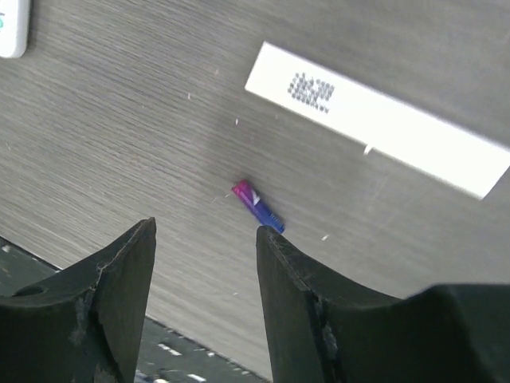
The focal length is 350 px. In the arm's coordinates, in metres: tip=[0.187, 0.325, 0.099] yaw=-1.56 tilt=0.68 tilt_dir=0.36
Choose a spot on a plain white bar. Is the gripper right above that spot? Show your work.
Plain white bar: at (459, 157)
Where the gripper would land: (239, 188)
Error right in the image ≈ 0.124 m
Error up in the image ≈ 0.025 m
Image right, in the arm's axes = (cos(yaw), sin(yaw)) = (cos(-1.56), sin(-1.56)) = (0.011, -1.000)
Image up, in the arm's axes = (-sin(yaw), cos(yaw)) = (1.000, 0.011)
Move = error right × image right + error up × image up = 0.124 × (0.011, -1.000) + 0.025 × (1.000, 0.011) = (0.026, -0.124) m
Goal = tip + move = (0.187, 0.325) + (0.026, -0.124) = (0.213, 0.201) m
Length of the move = √(0.026² + (-0.124)²) = 0.127 m
Lined up (within 0.02 m)? 0.127 ≥ 0.02, so no
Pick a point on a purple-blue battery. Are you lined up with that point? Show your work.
Purple-blue battery: at (243, 191)
Where the gripper would land: (239, 188)
Error right in the image ≈ 0.002 m
Error up in the image ≈ -0.002 m
Image right, in the arm's axes = (cos(yaw), sin(yaw)) = (cos(-1.56), sin(-1.56)) = (0.011, -1.000)
Image up, in the arm's axes = (-sin(yaw), cos(yaw)) = (1.000, 0.011)
Move = error right × image right + error up × image up = 0.002 × (0.011, -1.000) + (-0.002) × (1.000, 0.011) = (-0.002, -0.002) m
Goal = tip + move = (0.187, 0.325) + (-0.002, -0.002) = (0.185, 0.323) m
Length of the move = √((-0.002)² + (-0.002)²) = 0.003 m
Lined up (within 0.02 m)? 0.003 < 0.02, so yes
